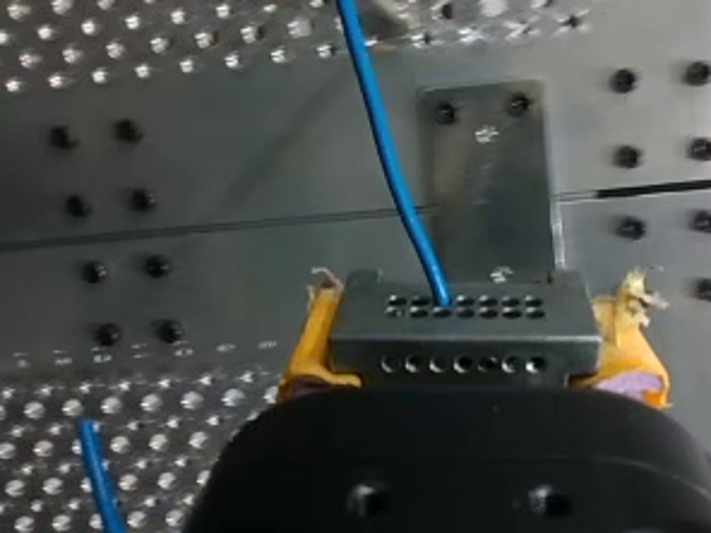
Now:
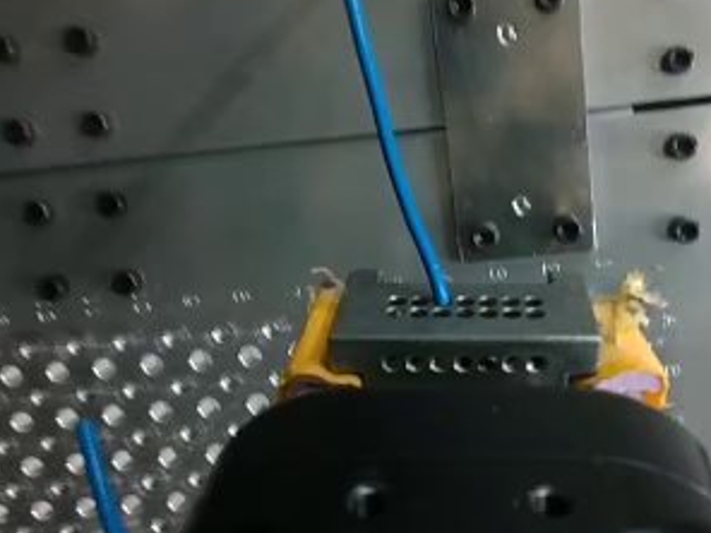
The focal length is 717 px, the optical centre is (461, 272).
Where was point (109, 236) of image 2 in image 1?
[155, 293]
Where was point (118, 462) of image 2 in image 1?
[164, 481]
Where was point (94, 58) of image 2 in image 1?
[142, 145]
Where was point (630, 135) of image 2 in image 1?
[589, 218]
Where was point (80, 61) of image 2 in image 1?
[130, 147]
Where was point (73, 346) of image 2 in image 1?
[126, 384]
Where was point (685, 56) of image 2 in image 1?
[635, 153]
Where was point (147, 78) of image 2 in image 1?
[188, 164]
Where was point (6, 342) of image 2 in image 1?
[68, 379]
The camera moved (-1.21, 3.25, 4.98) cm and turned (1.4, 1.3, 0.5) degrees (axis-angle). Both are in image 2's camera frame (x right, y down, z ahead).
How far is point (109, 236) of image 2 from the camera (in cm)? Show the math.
Match in image 1: (155, 293)
Lens distortion: small
With the camera's turn undone = (155, 293) rotated by (-1.4, -1.3, -0.5) degrees = (136, 314)
Shift in y = 314 - 236 = 78 px
Pixels from centre = 314 - 272 = 42 px
Depth = (focal length * move down - pixels from centre * move ahead) / shift = (717 * 3.25 - 42 * 4.98) / 78 = (2330.25 - 209.16) / 78 = 2121.09 / 78 = 27.2 cm
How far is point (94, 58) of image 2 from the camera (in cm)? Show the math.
Match in image 1: (142, 145)
Lens distortion: small
With the camera's turn undone = (142, 145) rotated by (-1.4, -1.3, -0.5) degrees = (123, 165)
Shift in y = 165 - 58 = 107 px
Pixels from centre = 165 - 272 = -107 px
Depth = (focal length * move down - pixels from centre * move ahead) / shift = (717 * 3.25 - (-107) * 4.98) / 107 = (2330.25 - (-532.86)) / 107 = 2863.11 / 107 = 26.8 cm
